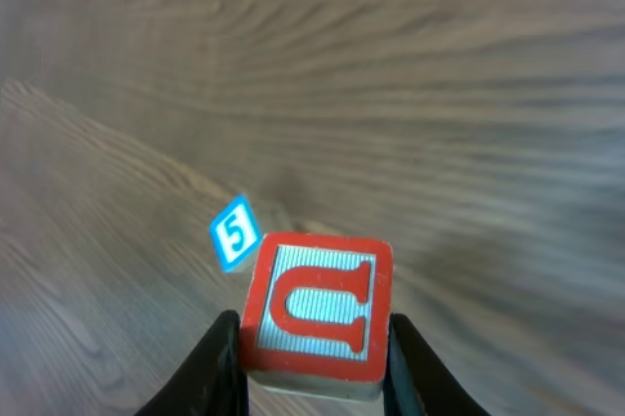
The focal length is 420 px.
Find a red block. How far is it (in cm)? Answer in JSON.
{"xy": [318, 304], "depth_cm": 8.8}
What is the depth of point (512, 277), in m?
0.159
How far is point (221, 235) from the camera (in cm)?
21.7
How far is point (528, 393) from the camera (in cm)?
15.0
